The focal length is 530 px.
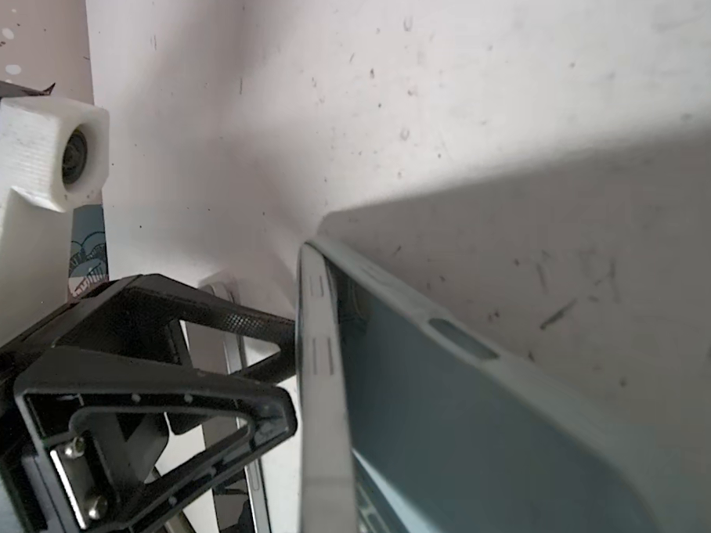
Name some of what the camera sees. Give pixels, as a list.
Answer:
- case (514, 489)

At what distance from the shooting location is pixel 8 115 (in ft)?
0.499

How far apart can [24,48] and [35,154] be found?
1.933 ft

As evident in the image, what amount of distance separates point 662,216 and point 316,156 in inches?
4.77

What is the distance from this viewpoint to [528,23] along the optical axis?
0.114 meters

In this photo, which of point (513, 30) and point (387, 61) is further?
point (387, 61)

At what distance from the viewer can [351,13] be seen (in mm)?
166

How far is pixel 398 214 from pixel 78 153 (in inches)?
4.31

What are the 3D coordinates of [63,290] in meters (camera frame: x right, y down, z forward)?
(-0.114, 0.009, 0.200)

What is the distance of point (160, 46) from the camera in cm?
35.5

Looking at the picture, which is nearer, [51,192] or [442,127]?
[442,127]

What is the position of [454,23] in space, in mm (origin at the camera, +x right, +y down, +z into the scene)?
(24, -56, 131)

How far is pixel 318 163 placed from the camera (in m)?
0.193

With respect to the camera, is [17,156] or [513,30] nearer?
[513,30]

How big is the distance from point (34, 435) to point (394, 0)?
0.157 meters

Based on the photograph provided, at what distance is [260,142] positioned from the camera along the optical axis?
23.1 cm

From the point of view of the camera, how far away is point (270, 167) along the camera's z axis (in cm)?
22.6

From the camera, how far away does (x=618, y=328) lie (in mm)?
107
